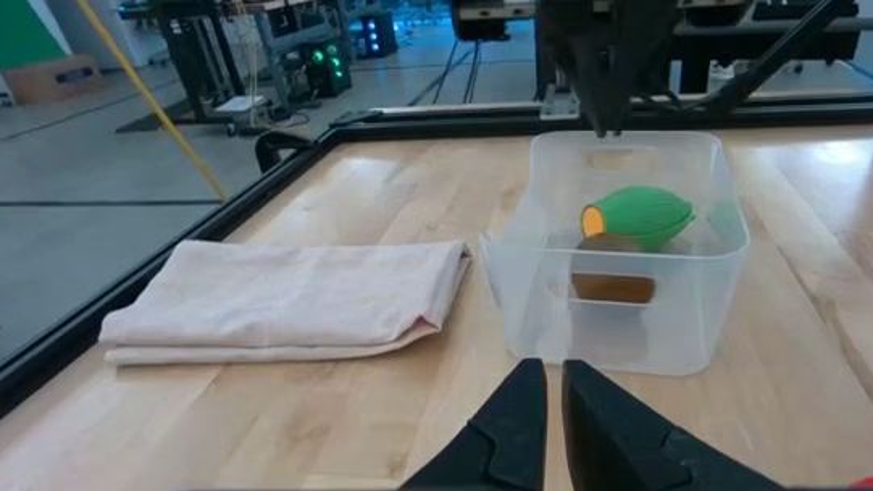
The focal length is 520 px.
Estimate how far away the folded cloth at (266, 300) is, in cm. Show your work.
Physical span ≈ 22.3 cm
Edge pixels: (132, 304), (454, 295)
Span in pixels = √((454 − 132)² + (304 − 295)²) = 322 px
Depth = focal length × physical span / span in pixels = 520 × 22.3 / 322 = 36.0 cm
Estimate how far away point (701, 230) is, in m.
0.386
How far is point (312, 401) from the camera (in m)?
0.298
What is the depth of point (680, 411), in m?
0.271
